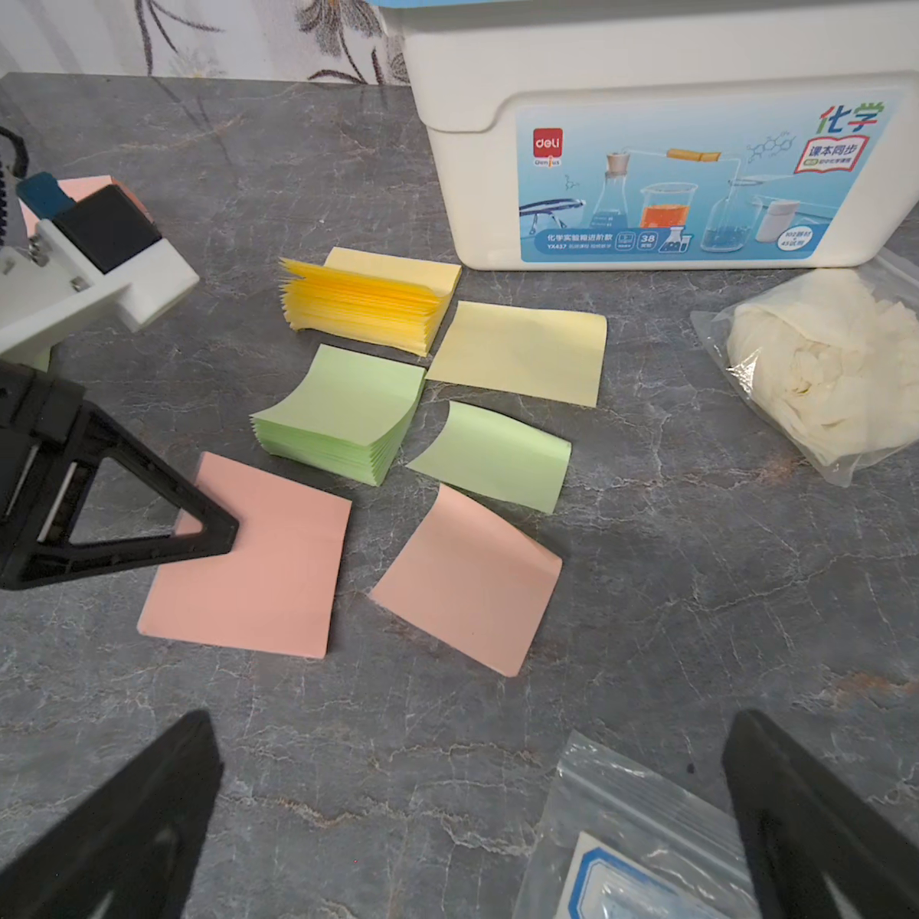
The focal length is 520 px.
- In a 1x2 grid whose cells are indexed by decreasing x, which cell contains the pink page at x=250, y=598, column 1 or column 0?
- column 1
- If a conveyor moved the pink page at x=250, y=598 sideways until it reached the gripper, would it carry the pink page at x=250, y=598 right or left in the camera image?
- right
